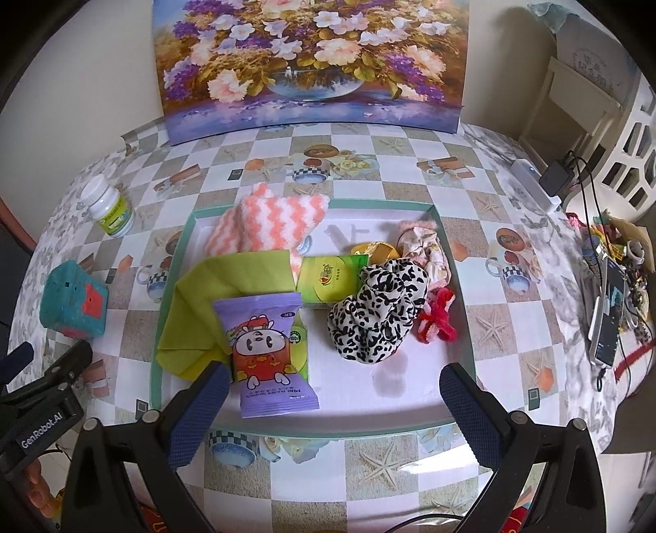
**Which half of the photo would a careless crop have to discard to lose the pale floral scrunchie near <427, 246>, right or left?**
right

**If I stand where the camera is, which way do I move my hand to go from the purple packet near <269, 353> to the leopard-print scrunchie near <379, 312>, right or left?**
right

